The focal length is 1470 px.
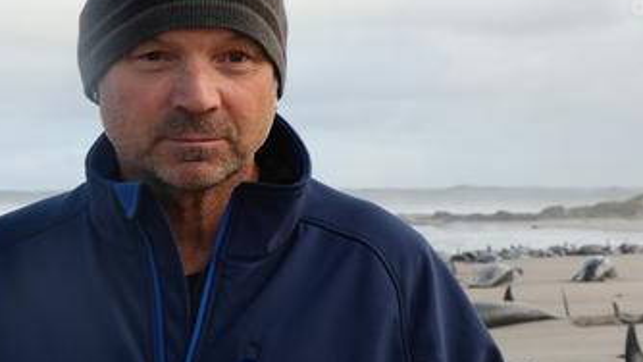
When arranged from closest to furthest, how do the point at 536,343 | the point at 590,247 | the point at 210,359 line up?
1. the point at 210,359
2. the point at 536,343
3. the point at 590,247

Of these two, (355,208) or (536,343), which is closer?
(355,208)

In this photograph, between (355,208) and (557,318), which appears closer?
(355,208)

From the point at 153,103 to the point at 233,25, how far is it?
17cm

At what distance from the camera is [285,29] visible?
2.33m

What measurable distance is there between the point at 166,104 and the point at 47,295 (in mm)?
343

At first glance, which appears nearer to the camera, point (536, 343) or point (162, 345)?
point (162, 345)

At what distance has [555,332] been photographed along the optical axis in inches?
477

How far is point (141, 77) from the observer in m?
2.21

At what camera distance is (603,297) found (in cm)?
1556

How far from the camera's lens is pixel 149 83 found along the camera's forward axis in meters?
2.21

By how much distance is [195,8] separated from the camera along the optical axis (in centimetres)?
218

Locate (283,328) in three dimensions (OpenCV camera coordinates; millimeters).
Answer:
(-55, 214, 2145)

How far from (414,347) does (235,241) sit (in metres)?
0.31

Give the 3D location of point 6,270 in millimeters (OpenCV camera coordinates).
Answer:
(-488, 139, 2269)

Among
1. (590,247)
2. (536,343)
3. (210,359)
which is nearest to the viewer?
(210,359)

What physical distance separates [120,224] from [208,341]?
228 mm

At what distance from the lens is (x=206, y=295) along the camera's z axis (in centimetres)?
215

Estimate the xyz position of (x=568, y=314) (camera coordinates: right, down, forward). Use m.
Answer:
(2.18, 1.18, 13.10)

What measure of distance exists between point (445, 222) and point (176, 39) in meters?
46.4

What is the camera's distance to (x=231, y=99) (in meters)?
2.19

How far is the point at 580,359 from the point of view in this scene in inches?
401

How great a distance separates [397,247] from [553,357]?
8.31m
